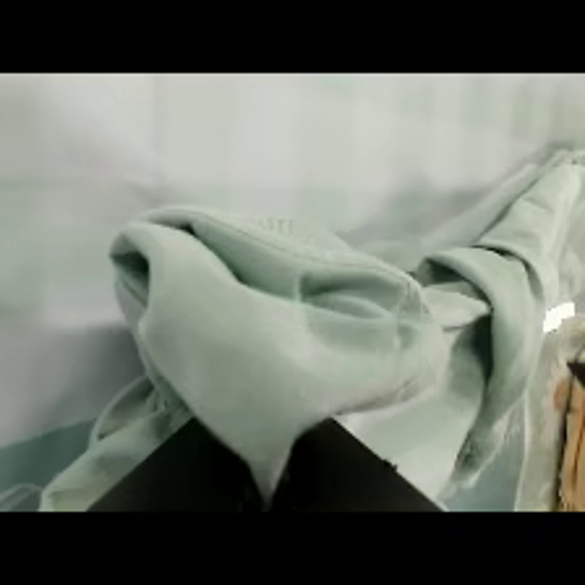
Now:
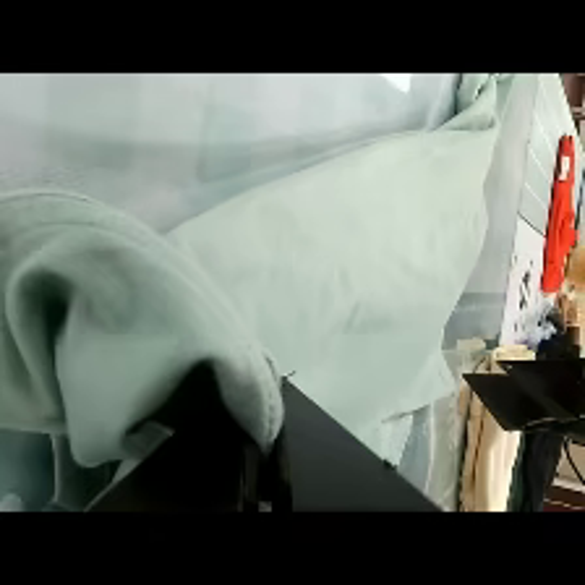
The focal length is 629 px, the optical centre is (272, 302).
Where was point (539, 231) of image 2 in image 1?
out of view
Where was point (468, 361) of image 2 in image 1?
[563, 351]
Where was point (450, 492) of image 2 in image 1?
[543, 491]
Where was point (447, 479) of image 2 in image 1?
[539, 480]
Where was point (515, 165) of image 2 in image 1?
out of view
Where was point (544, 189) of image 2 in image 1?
out of view
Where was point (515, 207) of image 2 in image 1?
out of view
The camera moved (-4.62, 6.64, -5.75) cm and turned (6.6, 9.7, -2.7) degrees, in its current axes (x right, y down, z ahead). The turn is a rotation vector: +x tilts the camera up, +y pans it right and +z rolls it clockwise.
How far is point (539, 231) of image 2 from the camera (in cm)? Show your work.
In image 1: out of view, so can't triangulate
Depth: about 97.8 cm
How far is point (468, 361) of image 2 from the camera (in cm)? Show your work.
In image 1: (563, 351)
Lens distortion: small
With the camera's turn undone = (563, 351) rotated by (-6.6, -9.7, 2.7) degrees = (441, 431)
Parallax in y = 431 - 361 = 70 px
Pixels from centre = 431 - 302 = 129 px
Depth = (focal length * move down - pixels from centre * move ahead) / parallax = (629 * 6.64 - 129 * (-5.75)) / 70 = (4176.56 - (-741.75)) / 70 = 4918.31 / 70 = 70.3 cm
